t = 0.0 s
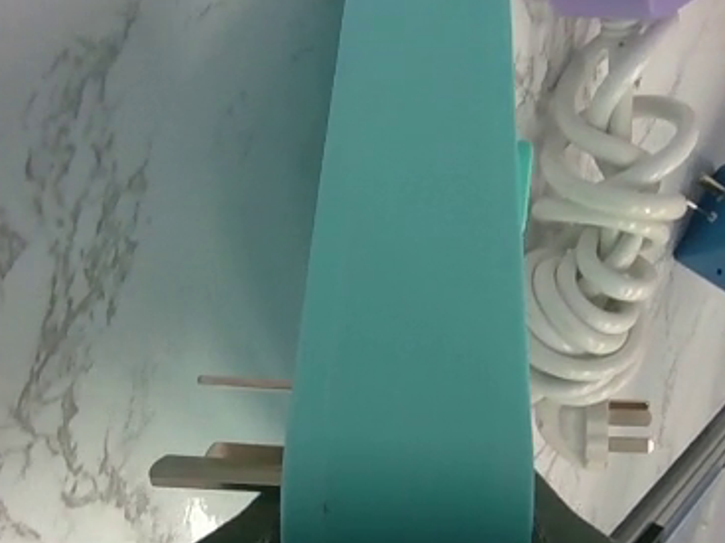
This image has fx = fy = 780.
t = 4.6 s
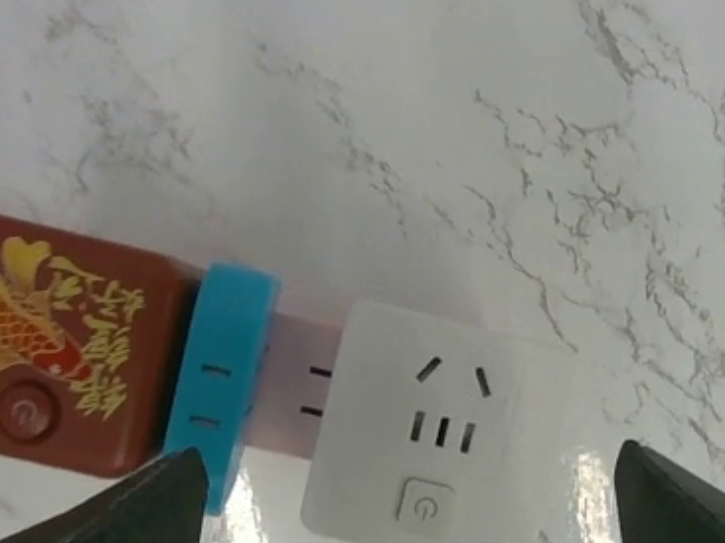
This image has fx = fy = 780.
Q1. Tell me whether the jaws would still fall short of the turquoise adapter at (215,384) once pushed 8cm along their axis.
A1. no

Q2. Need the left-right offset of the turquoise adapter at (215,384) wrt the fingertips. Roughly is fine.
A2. left by 5cm

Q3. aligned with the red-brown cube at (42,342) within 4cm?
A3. no

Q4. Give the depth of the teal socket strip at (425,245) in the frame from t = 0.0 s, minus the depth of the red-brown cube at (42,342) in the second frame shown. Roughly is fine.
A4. -7cm

